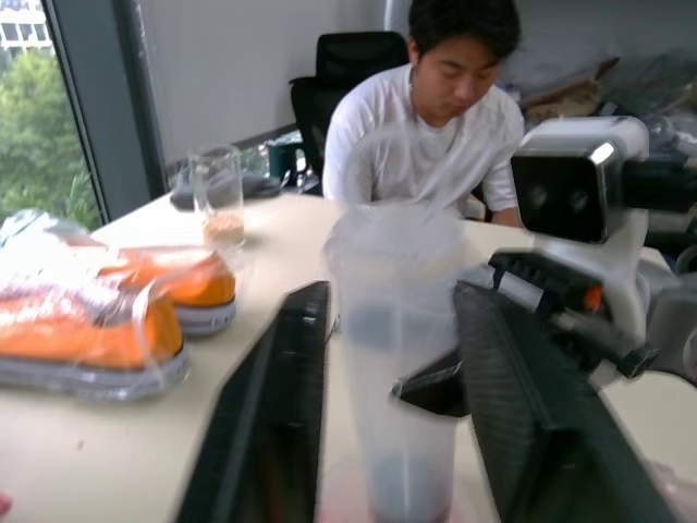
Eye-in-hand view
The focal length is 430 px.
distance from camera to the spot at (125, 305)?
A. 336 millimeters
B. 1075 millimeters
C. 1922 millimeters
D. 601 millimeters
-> A
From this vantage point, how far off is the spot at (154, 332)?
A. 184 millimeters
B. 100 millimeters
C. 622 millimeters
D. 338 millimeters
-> D
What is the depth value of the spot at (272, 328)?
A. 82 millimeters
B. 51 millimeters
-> A
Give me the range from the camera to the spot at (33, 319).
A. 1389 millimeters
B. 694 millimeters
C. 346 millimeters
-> C
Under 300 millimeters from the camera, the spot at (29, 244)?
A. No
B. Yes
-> A
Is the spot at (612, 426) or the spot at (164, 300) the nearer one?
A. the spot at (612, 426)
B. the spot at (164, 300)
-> A
